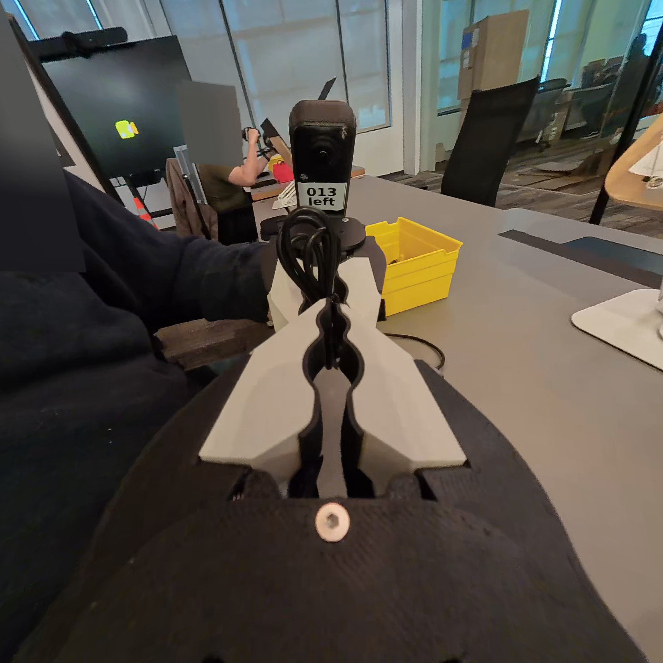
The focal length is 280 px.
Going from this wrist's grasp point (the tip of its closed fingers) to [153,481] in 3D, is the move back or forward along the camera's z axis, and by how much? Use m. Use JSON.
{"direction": "back", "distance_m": 0.093}

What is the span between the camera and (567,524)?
0.736 ft

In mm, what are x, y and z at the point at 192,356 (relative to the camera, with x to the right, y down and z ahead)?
(-863, 153, 1727)

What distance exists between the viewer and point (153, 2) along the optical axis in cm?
332.0

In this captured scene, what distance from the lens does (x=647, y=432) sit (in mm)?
269

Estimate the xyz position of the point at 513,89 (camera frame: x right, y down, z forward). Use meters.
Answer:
(0.700, -0.930, 1.069)

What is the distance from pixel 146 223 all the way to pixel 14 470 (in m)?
0.309

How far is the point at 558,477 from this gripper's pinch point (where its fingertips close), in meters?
0.270

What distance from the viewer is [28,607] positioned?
0.484 feet

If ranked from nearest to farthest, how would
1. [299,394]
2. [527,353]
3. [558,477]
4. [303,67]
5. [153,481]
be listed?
[153,481], [299,394], [558,477], [527,353], [303,67]

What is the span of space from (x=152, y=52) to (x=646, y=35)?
20.049 ft

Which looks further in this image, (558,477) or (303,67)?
(303,67)

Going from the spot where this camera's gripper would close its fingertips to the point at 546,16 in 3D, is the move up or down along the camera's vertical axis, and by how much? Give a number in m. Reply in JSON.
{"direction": "up", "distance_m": 4.660}

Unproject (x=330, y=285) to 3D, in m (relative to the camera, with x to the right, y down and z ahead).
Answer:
(-0.001, -0.025, 0.152)

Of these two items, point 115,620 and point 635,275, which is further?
point 635,275

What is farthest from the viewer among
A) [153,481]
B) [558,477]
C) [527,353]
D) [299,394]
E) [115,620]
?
[527,353]

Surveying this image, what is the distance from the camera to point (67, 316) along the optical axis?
0.760ft

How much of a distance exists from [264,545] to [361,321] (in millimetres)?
83

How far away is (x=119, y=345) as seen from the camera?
0.264 m

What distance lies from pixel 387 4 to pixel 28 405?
5982 mm

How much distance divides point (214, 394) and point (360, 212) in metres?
1.140

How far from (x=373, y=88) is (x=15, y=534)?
5.901 meters

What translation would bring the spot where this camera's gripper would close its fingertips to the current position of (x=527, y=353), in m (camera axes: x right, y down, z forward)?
(0.264, 0.044, 0.222)

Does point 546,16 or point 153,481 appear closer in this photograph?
point 153,481

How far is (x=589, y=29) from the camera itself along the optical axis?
13.675ft

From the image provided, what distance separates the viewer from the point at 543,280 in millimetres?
506

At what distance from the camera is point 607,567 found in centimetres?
20.1
